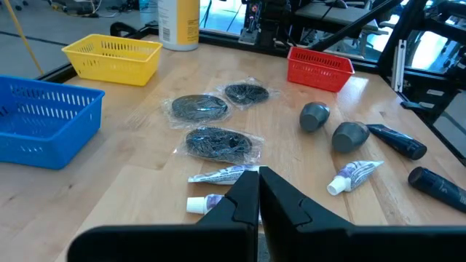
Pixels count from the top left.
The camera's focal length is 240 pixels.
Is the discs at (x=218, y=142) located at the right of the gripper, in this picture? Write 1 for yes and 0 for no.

0

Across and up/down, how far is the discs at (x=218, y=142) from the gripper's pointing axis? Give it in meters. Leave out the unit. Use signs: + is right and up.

[-0.035, -0.077]

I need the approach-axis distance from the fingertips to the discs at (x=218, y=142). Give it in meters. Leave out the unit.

0.230

